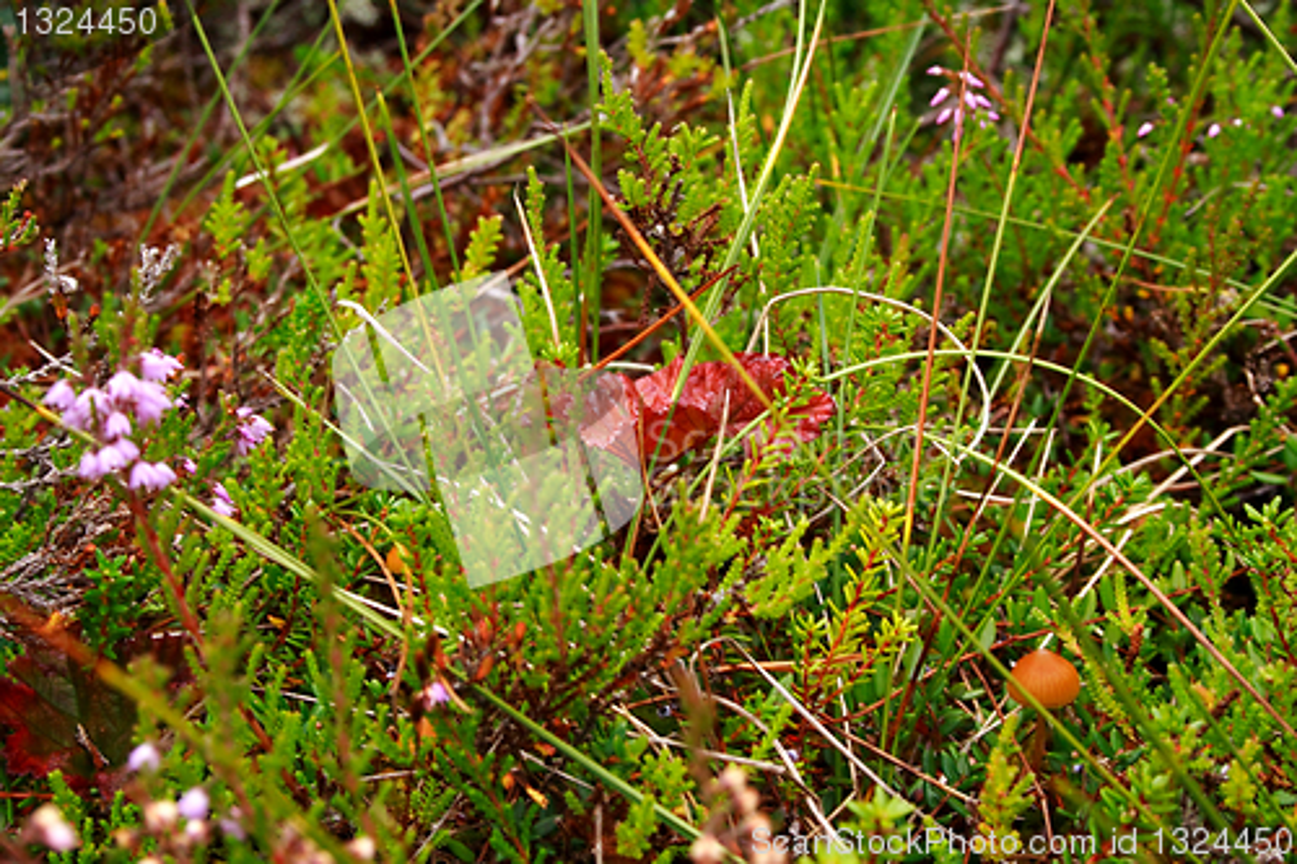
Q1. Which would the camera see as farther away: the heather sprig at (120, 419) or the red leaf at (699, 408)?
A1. red leaf

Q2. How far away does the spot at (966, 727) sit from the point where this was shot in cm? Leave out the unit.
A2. 28.1

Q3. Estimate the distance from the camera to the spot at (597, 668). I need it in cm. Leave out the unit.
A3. 24.0

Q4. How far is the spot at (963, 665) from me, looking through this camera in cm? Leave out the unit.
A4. 28.9

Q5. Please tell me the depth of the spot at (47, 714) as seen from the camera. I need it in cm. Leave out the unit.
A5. 26.3

